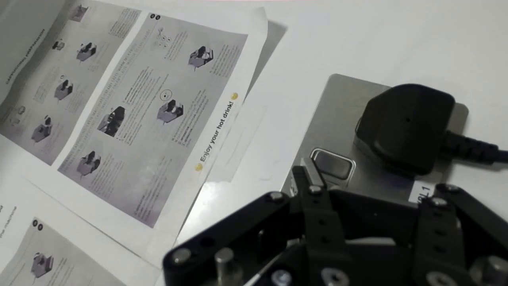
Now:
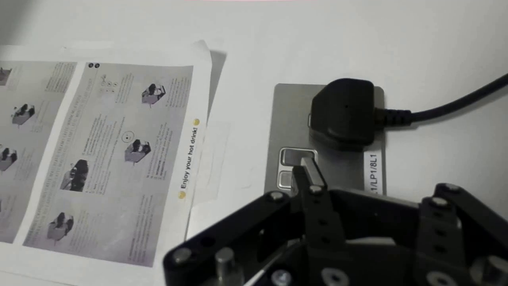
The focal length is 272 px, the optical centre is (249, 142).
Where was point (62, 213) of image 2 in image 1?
[93, 152]
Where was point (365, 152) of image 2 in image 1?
[416, 181]
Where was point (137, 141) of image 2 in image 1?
[173, 102]
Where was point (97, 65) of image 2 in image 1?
[157, 17]
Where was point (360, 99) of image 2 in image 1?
[429, 115]
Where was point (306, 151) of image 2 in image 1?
[342, 159]
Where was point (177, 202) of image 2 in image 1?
[193, 173]
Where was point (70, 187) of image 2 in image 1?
[105, 130]
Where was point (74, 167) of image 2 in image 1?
[113, 112]
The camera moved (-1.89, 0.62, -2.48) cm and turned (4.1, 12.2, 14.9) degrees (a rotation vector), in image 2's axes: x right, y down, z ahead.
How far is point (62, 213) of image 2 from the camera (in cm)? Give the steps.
Same point in image 1: (93, 152)
Lens distortion: small
Corrected for the turn = (93, 152) rotated by (-4.1, -12.2, -14.9) degrees = (15, 230)
Shift in x = 15 − 62 = -47 px
Pixels from centre = 15 − 249 = -234 px
Depth = (focal length × move right − pixels from centre × move ahead) ÷ shift = (272 × (-1.89) − (-234) × (-2.48)) ÷ (-47) = (-514.08 − 580.32) ÷ (-47) = -1094.4 ÷ (-47) = 23.3 cm
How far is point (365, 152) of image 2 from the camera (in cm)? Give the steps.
Same point in image 1: (416, 181)
Lens distortion: small
Corrected for the turn = (416, 181) rotated by (-4.1, -12.2, -14.9) degrees = (352, 163)
Shift in x = 352 − 365 = -13 px
Pixels from centre = 352 − 249 = 103 px
Depth = (focal length × move right − pixels from centre × move ahead) ÷ shift = (272 × (-1.89) − 103 × (-2.48)) ÷ (-13) = (-514.08 − (-255.44)) ÷ (-13) = -258.64 ÷ (-13) = 19.9 cm
